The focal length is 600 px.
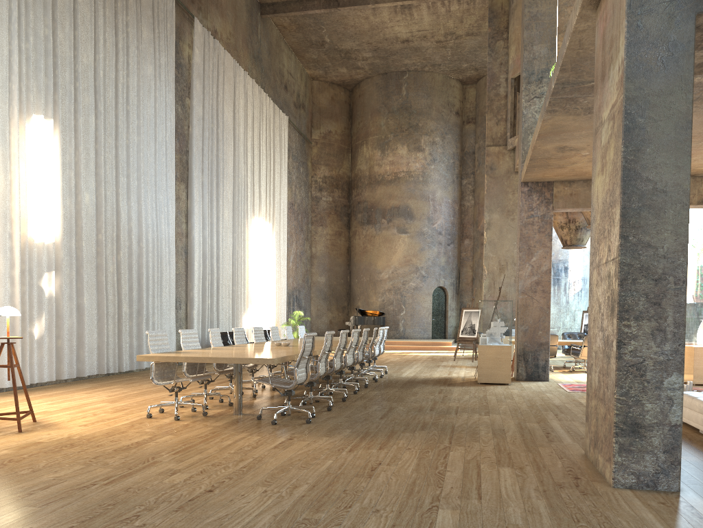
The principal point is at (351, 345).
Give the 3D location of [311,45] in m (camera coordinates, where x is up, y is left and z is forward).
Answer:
(11.42, 1.53, 23.01)

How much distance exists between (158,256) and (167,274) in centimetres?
58

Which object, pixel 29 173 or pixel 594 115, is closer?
pixel 594 115

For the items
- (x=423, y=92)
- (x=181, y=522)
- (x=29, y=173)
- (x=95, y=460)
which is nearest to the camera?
(x=181, y=522)

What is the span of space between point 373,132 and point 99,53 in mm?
16159

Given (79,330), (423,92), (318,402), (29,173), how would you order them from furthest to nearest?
1. (423,92)
2. (79,330)
3. (29,173)
4. (318,402)

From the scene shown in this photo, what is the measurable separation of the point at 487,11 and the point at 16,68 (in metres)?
16.3

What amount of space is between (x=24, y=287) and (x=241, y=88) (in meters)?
11.1

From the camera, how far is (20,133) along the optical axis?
9.42 m

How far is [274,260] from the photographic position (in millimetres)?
21196

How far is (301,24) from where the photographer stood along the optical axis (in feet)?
70.0

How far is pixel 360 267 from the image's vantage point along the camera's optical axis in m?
26.7

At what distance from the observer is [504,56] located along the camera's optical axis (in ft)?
60.3

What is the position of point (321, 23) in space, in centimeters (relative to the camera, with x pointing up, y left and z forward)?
(1134, 105, 2128)

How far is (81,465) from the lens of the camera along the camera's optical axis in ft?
15.7

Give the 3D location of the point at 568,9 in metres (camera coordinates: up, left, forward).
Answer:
(7.96, -5.13, 14.29)

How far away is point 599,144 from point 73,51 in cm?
970

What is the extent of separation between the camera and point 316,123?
1041 inches

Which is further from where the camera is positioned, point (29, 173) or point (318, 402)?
point (29, 173)

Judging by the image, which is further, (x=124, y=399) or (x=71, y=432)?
(x=124, y=399)

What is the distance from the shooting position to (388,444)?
5.72 meters

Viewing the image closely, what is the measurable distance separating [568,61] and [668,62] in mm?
2331

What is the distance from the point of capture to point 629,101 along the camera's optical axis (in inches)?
164
